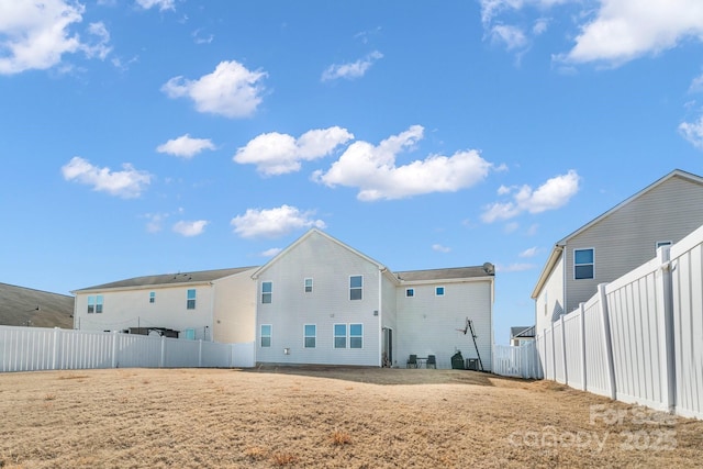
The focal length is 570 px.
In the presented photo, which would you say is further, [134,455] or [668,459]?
[134,455]

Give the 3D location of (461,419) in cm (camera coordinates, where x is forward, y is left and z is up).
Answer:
(728, -140, -234)

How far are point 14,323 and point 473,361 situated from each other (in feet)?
98.6

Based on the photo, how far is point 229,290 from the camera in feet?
117

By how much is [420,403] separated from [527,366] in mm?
17114

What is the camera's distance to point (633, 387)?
744cm

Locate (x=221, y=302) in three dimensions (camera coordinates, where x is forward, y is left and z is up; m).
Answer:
(34.97, 7.92, -4.14)

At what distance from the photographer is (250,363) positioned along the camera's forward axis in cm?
3077

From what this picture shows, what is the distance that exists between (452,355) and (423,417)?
77.5ft

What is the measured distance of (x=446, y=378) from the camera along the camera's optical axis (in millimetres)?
17797

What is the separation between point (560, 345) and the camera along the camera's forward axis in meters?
14.5

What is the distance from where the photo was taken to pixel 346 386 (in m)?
11.4

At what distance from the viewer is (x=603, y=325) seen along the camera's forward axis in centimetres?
882

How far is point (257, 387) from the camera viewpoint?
33.3 feet

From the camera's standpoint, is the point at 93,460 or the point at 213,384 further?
the point at 213,384

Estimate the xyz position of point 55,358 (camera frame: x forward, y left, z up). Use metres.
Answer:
(19.16, 9.87, -4.14)

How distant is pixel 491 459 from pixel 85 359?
18.3 m

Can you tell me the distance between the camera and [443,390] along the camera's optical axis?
35.6 feet

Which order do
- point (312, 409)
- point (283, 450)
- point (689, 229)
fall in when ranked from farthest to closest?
point (689, 229), point (312, 409), point (283, 450)

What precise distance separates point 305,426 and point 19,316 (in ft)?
130

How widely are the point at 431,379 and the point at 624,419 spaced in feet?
34.9

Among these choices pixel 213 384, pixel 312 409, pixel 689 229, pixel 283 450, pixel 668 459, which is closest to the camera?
pixel 668 459
